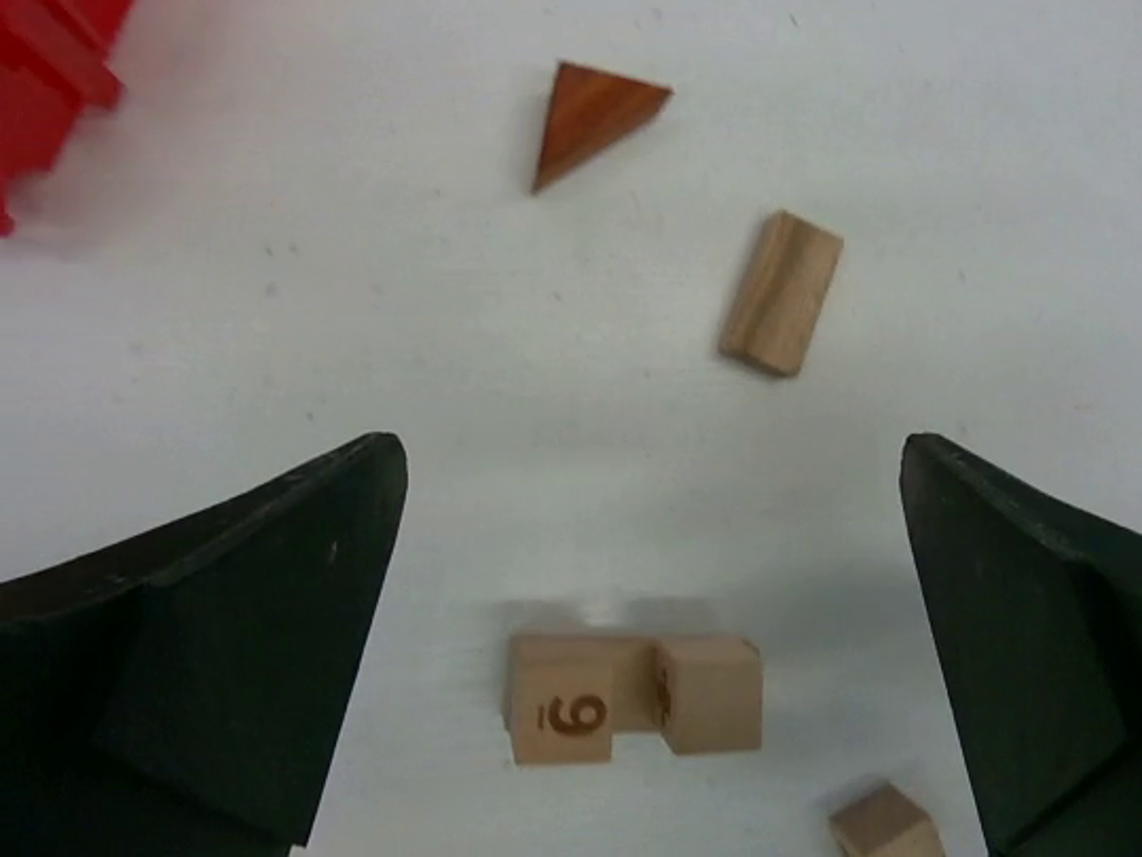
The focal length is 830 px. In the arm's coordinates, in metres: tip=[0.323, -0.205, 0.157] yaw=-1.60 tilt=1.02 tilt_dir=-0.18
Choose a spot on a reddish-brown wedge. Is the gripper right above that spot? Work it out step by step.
Reddish-brown wedge: at (599, 106)
Going straight down, the gripper lands at: (555, 489)
Gap right in the image: about 0.007 m
Gap up in the image: about 0.131 m
Image right, in the arm's axes = (cos(yaw), sin(yaw)) = (cos(-1.60), sin(-1.60)) = (-0.029, -1.000)
Image up, in the arm's axes = (-sin(yaw), cos(yaw)) = (1.000, -0.029)
Move = gap right * image right + gap up * image up = 0.007 * (-0.029, -1.000) + 0.131 * (1.000, -0.029) = (0.131, -0.011) m
Target = tip + move = (0.323, -0.205) + (0.131, -0.011) = (0.454, -0.216) m
Distance to move = sqrt(0.131^2 + (-0.011)^2) = 0.131 m
Lined up (within 0.02 m)? 0.131 >= 0.02, so no
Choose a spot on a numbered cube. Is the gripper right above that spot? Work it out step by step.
Numbered cube: at (561, 682)
Going straight down, the gripper lands at: (555, 489)
Gap right in the image: about -0.001 m
Gap up in the image: about -0.059 m
Image right, in the arm's axes = (cos(yaw), sin(yaw)) = (cos(-1.60), sin(-1.60)) = (-0.029, -1.000)
Image up, in the arm's axes = (-sin(yaw), cos(yaw)) = (1.000, -0.029)
Move = gap right * image right + gap up * image up = -0.001 * (-0.029, -1.000) + (-0.059) * (1.000, -0.029) = (-0.059, 0.003) m
Target = tip + move = (0.323, -0.205) + (-0.059, 0.003) = (0.264, -0.202) m
Distance to move = sqrt((-0.059)^2 + 0.003^2) = 0.059 m
Lined up (within 0.02 m)? 0.059 >= 0.02, so no
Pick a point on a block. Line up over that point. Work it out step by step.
Block: at (768, 333)
Going straight down, the gripper lands at: (555, 489)
Gap right in the image: about 0.077 m
Gap up in the image: about 0.058 m
Image right, in the arm's axes = (cos(yaw), sin(yaw)) = (cos(-1.60), sin(-1.60)) = (-0.029, -1.000)
Image up, in the arm's axes = (-sin(yaw), cos(yaw)) = (1.000, -0.029)
Move = gap right * image right + gap up * image up = 0.077 * (-0.029, -1.000) + 0.058 * (1.000, -0.029) = (0.056, -0.079) m
Target = tip + move = (0.323, -0.205) + (0.056, -0.079) = (0.379, -0.284) m
Distance to move = sqrt(0.056^2 + (-0.079)^2) = 0.097 m
Lined up before moving (within 0.02 m)? 0.097 >= 0.02, so no
